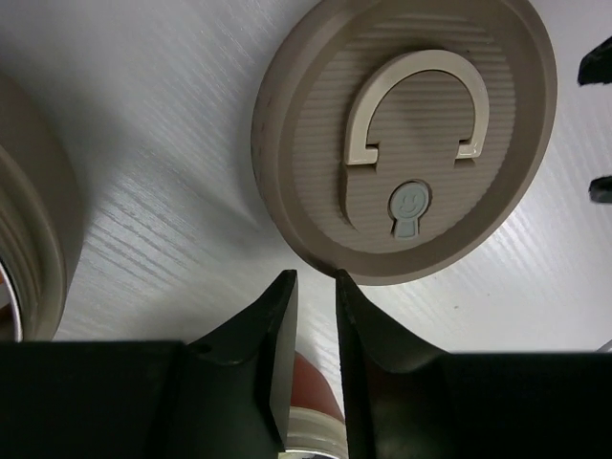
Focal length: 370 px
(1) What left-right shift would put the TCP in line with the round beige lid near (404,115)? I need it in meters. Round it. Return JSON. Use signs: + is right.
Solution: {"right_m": 0.03}
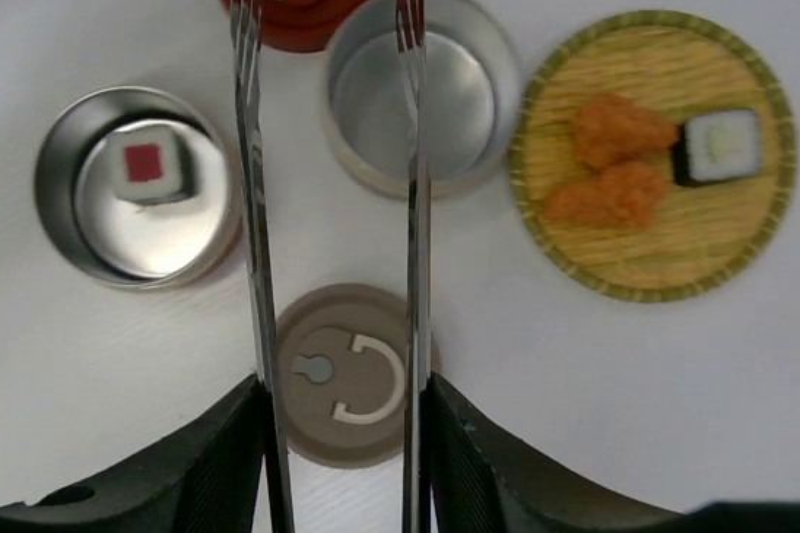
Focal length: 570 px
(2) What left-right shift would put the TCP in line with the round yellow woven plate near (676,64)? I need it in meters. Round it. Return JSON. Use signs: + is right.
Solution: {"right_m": 0.20}
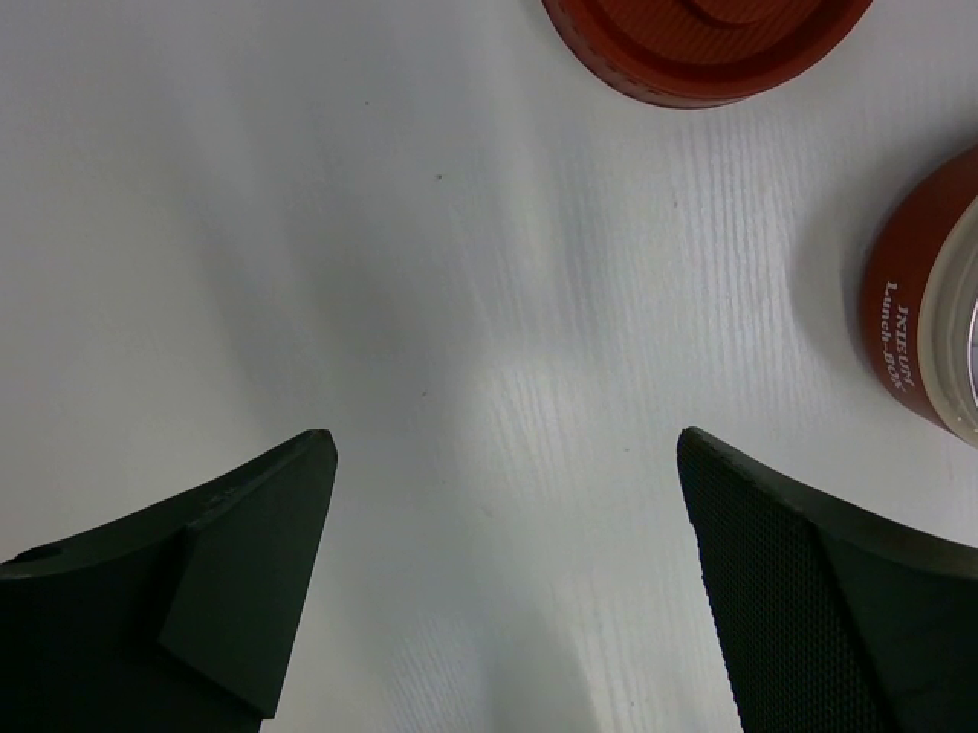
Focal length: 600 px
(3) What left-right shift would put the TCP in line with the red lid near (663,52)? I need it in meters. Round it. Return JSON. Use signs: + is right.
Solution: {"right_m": 0.05}
